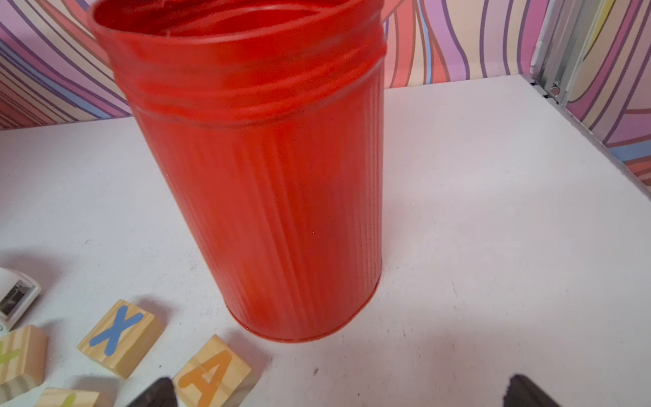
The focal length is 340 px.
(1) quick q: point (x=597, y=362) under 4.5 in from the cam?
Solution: No
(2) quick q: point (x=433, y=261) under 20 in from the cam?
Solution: Yes
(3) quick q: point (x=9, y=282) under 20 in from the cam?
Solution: Yes
